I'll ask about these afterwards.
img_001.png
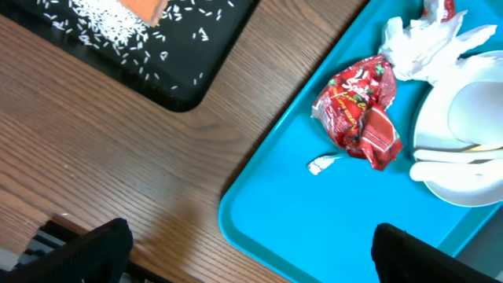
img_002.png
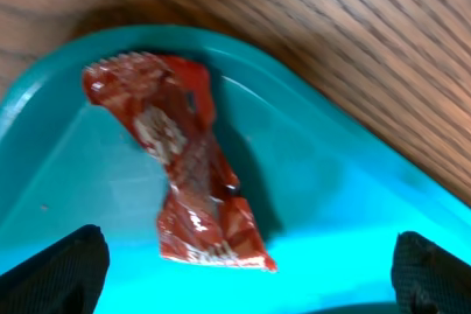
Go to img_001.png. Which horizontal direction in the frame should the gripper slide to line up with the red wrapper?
right
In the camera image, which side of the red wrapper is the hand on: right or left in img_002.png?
right
